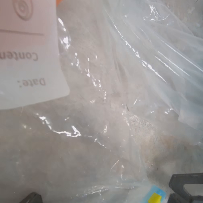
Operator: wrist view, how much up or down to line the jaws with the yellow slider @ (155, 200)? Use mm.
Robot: 43mm down
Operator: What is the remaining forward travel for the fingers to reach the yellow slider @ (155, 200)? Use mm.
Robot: around 25mm
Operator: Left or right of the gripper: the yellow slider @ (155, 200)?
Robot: right
